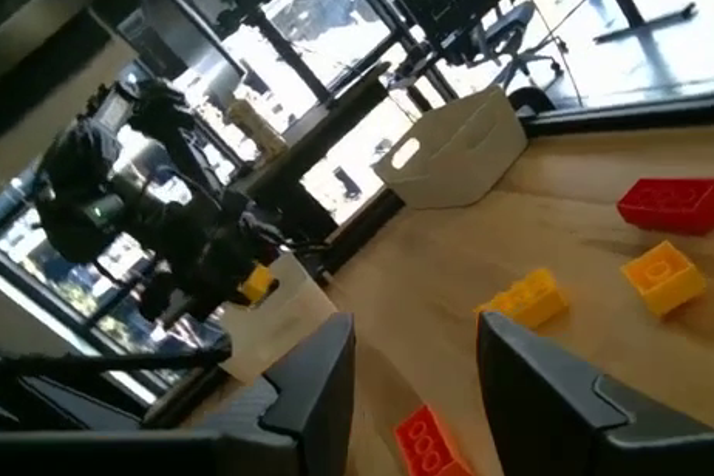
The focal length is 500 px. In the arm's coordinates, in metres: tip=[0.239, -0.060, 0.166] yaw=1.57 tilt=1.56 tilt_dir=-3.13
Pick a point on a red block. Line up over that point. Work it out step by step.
Red block: pixel (668, 204)
Going straight down, the gripper lands: below the picture
Error right in the picture ≈ 0.117 m
Error up in the picture ≈ 0.228 m
Picture right, in the arm's axes = (cos(yaw), sin(yaw)) = (cos(1.57), sin(1.57)) = (0.001, 1.000)
Picture up, in the arm's axes = (-sin(yaw), cos(yaw)) = (-1.000, 0.001)
Move = error right · picture right + error up · picture up = 0.117 · (0.001, 1.000) + 0.228 · (-1.000, 0.001) = (-0.228, 0.117) m
Goal = tip + move = (0.239, -0.060) + (-0.228, 0.117) = (0.011, 0.057) m
Length of the move = √((-0.228)² + 0.117²) = 0.256 m
Lined up already (within 0.02 m)? 0.256 ≥ 0.02, so no
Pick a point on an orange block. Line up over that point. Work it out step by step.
Orange block: pixel (438, 470)
Going straight down, the gripper lands: below the picture
Error right in the picture ≈ -0.095 m
Error up in the picture ≈ 0.137 m
Picture right, in the arm's axes = (cos(yaw), sin(yaw)) = (cos(1.57), sin(1.57)) = (0.001, 1.000)
Picture up, in the arm's axes = (-sin(yaw), cos(yaw)) = (-1.000, 0.001)
Move = error right · picture right + error up · picture up = -0.095 · (0.001, 1.000) + 0.137 · (-1.000, 0.001) = (-0.137, -0.095) m
Goal = tip + move = (0.239, -0.060) + (-0.137, -0.095) = (0.102, -0.155) m
Length of the move = √((-0.137)² + (-0.095)²) = 0.167 m
Lined up already (within 0.02 m)? 0.167 ≥ 0.02, so no
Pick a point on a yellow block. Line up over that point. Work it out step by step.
Yellow block: pixel (662, 274)
Going straight down, the gripper lands: below the picture
Error right in the picture ≈ 0.079 m
Error up in the picture ≈ 0.178 m
Picture right, in the arm's axes = (cos(yaw), sin(yaw)) = (cos(1.57), sin(1.57)) = (0.001, 1.000)
Picture up, in the arm's axes = (-sin(yaw), cos(yaw)) = (-1.000, 0.001)
Move = error right · picture right + error up · picture up = 0.079 · (0.001, 1.000) + 0.178 · (-1.000, 0.001) = (-0.178, 0.079) m
Goal = tip + move = (0.239, -0.060) + (-0.178, 0.079) = (0.061, 0.019) m
Length of the move = √((-0.178)² + 0.079²) = 0.195 m
Lined up already (within 0.02 m)? 0.195 ≥ 0.02, so no
